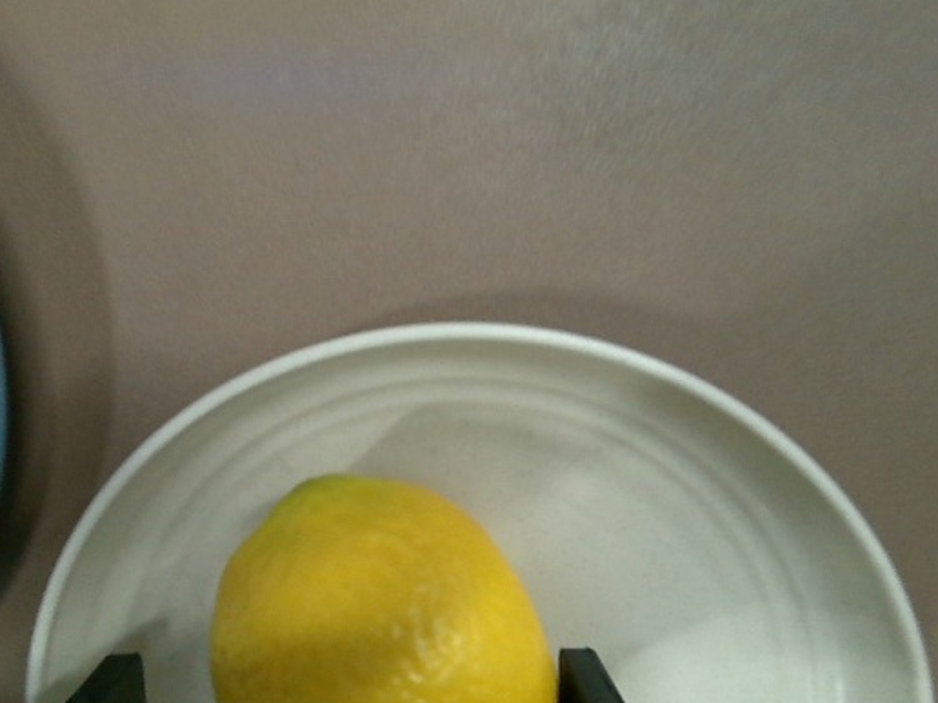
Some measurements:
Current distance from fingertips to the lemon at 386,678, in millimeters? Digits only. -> 47
